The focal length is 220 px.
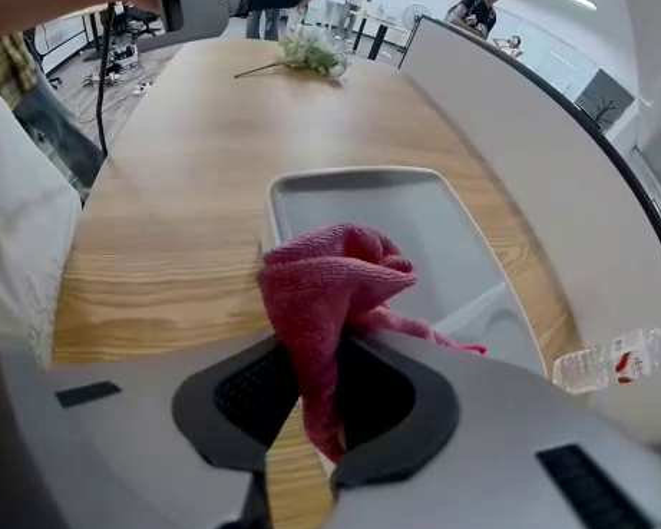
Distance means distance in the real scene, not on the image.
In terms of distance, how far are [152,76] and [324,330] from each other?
2902 mm

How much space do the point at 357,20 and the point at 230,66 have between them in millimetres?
4408

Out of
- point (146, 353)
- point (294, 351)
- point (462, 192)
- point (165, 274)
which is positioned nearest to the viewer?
point (294, 351)

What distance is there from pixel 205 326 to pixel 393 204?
0.636 ft

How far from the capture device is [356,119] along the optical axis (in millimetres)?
366

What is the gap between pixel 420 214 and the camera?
7.27 inches

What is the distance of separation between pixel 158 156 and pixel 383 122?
1.386ft

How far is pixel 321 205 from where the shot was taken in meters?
0.157

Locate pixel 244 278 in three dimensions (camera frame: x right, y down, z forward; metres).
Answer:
(-0.081, 0.015, 0.198)

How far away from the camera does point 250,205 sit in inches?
9.00

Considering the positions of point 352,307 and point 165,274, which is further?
point 165,274

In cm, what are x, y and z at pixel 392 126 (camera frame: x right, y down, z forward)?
(13.6, -28.8, 39.2)

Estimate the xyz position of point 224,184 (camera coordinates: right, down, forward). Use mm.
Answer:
(-128, -92, 229)

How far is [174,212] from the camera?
0.198 meters

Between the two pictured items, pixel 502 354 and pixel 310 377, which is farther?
pixel 502 354

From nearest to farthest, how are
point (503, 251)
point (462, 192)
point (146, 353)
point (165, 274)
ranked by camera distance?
point (146, 353) → point (165, 274) → point (503, 251) → point (462, 192)

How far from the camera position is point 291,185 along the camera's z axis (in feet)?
0.504

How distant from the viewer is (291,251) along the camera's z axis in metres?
0.087

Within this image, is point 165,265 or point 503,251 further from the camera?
point 503,251

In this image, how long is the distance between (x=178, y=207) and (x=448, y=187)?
302 mm

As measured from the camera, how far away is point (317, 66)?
0.411 m

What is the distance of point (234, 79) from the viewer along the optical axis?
1.068ft

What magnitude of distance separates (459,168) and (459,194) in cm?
9.6
